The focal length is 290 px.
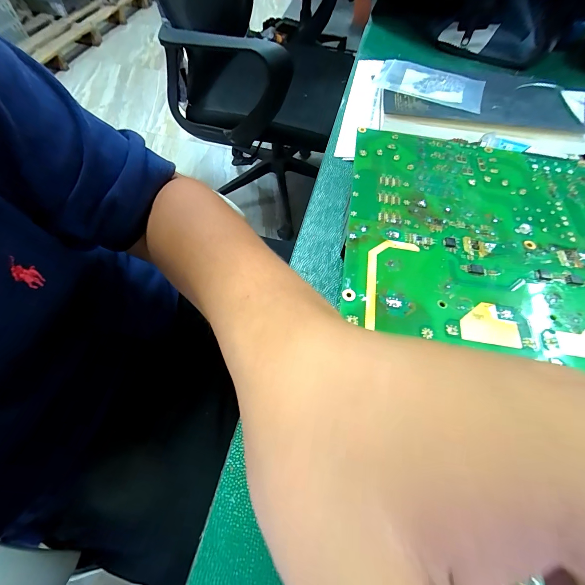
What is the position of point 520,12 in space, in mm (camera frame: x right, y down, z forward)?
(291, -357, 366)

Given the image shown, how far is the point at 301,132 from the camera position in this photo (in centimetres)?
82.6

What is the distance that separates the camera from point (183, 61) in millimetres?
796

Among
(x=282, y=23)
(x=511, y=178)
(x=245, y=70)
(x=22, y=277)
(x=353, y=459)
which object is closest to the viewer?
(x=353, y=459)

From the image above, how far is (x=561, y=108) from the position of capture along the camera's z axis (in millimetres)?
314

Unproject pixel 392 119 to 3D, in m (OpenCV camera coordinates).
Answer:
(0.105, -0.181, 0.302)

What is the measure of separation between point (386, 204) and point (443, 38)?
16.13 inches

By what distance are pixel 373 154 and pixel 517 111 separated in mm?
230

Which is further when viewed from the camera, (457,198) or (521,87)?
(521,87)

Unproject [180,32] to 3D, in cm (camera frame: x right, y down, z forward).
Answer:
(-28.4, -65.8, 72.6)

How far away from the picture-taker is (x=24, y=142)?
170 millimetres

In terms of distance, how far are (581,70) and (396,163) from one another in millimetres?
453

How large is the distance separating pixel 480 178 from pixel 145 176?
262 mm

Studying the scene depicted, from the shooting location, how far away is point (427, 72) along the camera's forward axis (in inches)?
13.49

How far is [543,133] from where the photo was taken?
0.947 feet

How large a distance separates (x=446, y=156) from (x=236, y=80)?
0.854m

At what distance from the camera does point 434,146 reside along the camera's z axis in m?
0.239

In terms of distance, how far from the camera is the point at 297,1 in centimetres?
207.5

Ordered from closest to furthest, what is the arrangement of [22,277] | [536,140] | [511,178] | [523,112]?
[22,277], [511,178], [536,140], [523,112]

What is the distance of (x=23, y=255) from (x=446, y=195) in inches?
11.57

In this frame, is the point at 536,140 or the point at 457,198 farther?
the point at 536,140

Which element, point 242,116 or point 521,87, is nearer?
point 521,87

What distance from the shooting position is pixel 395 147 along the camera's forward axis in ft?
0.783
